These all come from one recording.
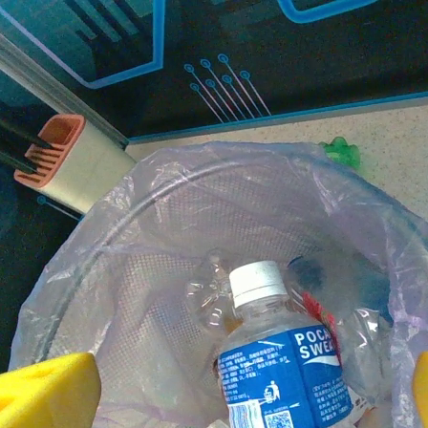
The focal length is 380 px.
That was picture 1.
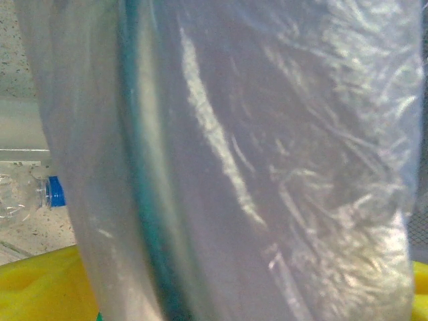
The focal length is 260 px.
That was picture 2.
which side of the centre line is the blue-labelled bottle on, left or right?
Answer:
Left.
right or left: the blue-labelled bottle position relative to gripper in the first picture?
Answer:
Right.
